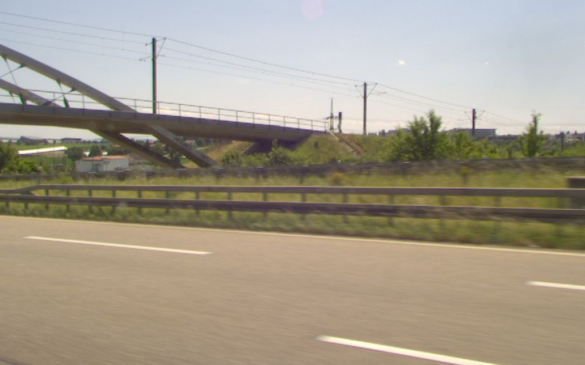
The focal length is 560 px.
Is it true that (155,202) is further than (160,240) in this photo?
Yes

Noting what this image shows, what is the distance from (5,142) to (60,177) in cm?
3995

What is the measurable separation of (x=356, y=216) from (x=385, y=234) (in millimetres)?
1098

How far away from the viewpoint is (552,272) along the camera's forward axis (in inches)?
349

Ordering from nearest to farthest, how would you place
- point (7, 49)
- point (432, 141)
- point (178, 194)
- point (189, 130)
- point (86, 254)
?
point (86, 254)
point (178, 194)
point (432, 141)
point (7, 49)
point (189, 130)

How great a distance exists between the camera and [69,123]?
50.7 m

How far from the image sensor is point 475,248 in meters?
11.9

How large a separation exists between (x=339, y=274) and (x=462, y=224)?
202 inches

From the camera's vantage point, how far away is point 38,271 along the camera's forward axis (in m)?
8.91

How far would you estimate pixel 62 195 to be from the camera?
81.7ft

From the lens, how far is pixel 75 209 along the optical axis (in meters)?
20.9

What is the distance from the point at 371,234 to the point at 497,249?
319 cm

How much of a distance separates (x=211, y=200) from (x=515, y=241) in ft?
36.7

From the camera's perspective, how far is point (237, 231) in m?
15.4

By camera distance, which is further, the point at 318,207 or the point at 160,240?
the point at 318,207

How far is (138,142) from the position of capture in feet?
186

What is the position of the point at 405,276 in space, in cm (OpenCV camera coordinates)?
(173, 138, 852)

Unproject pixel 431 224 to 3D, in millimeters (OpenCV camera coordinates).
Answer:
(3404, 984, 13670)

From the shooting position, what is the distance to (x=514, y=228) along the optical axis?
12809 millimetres

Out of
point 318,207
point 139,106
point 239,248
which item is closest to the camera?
point 239,248

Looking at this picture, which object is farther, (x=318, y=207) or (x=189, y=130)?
(x=189, y=130)

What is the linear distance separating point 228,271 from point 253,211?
294 inches

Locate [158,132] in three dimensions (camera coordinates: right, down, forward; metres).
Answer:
(-11.94, -4.20, 49.26)
